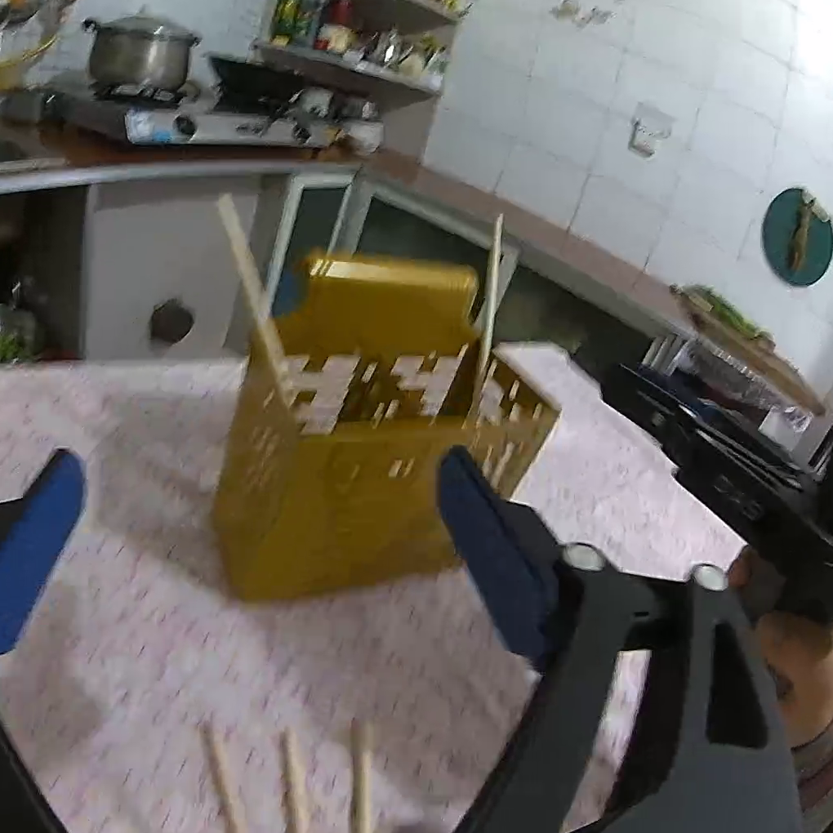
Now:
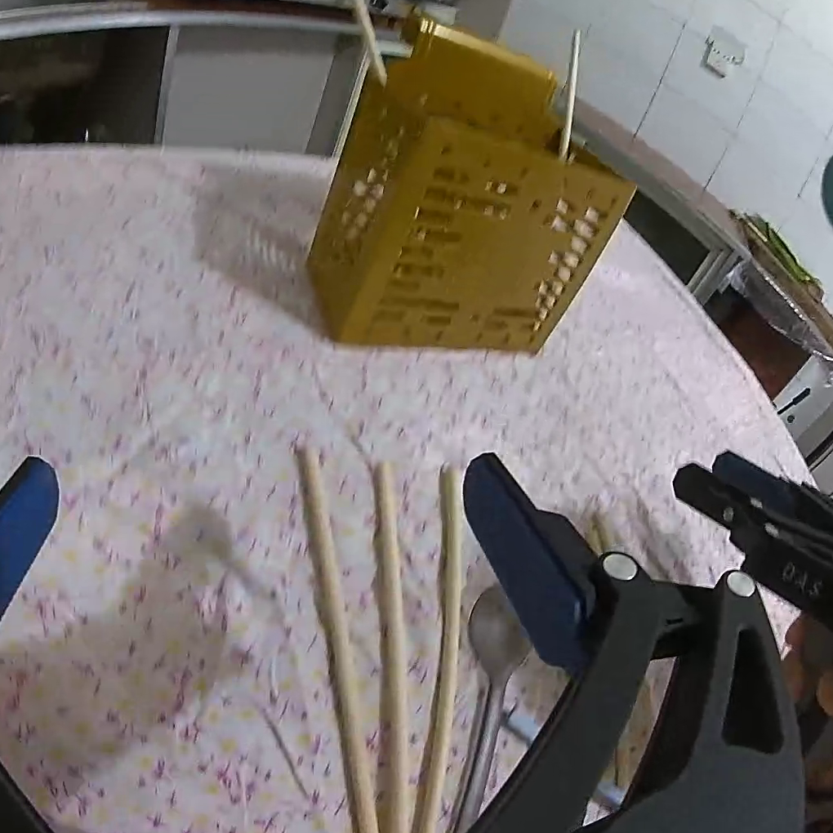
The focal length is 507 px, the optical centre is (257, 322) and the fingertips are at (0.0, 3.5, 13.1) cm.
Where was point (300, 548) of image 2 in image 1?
[212, 814]
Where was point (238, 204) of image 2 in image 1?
[140, 445]
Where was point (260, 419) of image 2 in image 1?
[166, 701]
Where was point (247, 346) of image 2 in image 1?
[150, 623]
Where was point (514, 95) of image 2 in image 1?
[426, 313]
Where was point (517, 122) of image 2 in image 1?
[431, 339]
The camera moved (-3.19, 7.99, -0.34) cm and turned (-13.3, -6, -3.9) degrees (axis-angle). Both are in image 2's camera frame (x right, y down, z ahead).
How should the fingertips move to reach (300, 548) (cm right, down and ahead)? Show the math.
Match in image 1: (212, 814)
Lens distortion: too large to triangulate
Depth by eye ≈ 18.1 cm
Right of the camera ≈ 1.7 cm
Down from the camera ≈ 8.7 cm
Offset = (right, down, depth) - fingertips = (1.7, 8.7, 18.1) - (0.0, 3.5, 13.1) = (1.7, 5.2, 5.0) cm
Would closing now pinch that exact spot? no
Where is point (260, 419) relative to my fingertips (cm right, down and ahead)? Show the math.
Match in image 1: (166, 701)
Lens distortion: too large to triangulate
Depth by eye ≈ 22.1 cm
Right of the camera = (x - centre x) * depth / focal length = (260 - 257) * 22.1 / 507 = 0.1 cm
Down from the camera = (y - centre y) * depth / focal length = (419 - 322) * 22.1 / 507 = 4.2 cm
Offset = (right, down, depth) - fingertips = (0.1, 4.2, 22.1) - (0.0, 3.5, 13.1) = (0.1, 0.7, 9.0) cm
Would closing now pinch that exact spot? no
